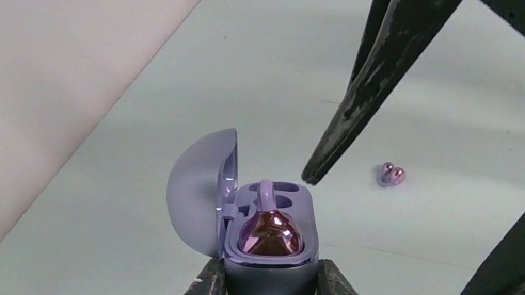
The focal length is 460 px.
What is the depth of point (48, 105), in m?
0.586
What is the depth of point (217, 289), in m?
0.115
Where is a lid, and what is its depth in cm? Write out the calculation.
Location: (204, 169)
Edge pixels: (168, 180), (230, 194)
Apparent size = sqrt((230 - 168)^2 + (194 - 180)^2) = 64 px
True size ≈ 1.8 cm
Depth = focal length * true size / apparent size = 460 * 1.8 / 64 = 12.9 cm
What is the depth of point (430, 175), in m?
0.488
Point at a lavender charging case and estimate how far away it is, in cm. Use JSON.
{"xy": [270, 281], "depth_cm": 12.4}
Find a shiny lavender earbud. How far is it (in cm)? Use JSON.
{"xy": [393, 177], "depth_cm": 48.4}
